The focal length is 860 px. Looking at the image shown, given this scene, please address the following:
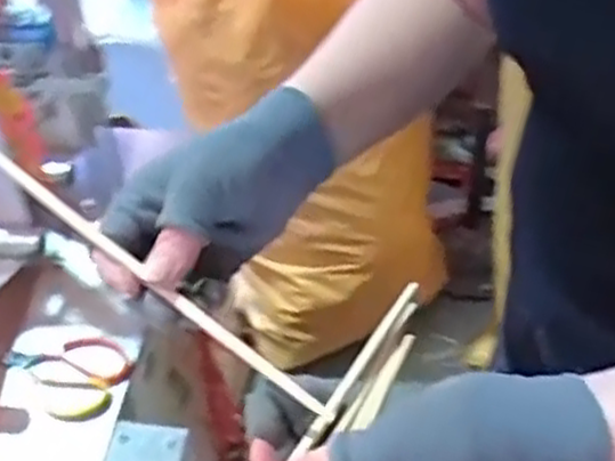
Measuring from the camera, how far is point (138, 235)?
1.478 ft

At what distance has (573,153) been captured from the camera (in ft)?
1.505

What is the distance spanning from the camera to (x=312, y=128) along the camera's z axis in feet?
1.559

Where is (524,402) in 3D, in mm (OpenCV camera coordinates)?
(97, 77, 386)

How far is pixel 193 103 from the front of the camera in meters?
1.530

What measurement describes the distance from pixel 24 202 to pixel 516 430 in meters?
0.778

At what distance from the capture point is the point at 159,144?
4.338ft

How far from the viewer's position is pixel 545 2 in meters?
0.400

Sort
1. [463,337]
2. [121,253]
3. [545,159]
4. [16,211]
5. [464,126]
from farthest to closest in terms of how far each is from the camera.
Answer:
[464,126] > [463,337] > [16,211] > [545,159] > [121,253]

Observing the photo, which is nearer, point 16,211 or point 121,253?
point 121,253

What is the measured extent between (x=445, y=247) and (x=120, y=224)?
1.502 meters

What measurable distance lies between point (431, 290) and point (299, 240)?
0.386 metres

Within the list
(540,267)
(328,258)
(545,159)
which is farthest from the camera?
(328,258)

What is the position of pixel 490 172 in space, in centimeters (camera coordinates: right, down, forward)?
(45.3, -14.3, 214.0)

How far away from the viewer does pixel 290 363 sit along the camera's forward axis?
1726 mm

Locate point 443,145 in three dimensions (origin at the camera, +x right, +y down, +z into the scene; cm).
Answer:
(34.4, -21.6, 218.8)

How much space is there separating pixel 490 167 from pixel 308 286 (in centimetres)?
73.9

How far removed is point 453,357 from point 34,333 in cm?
100.8

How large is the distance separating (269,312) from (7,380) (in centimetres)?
84.2

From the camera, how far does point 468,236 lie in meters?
2.015

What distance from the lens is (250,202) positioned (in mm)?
461

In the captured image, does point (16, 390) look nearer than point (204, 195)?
No
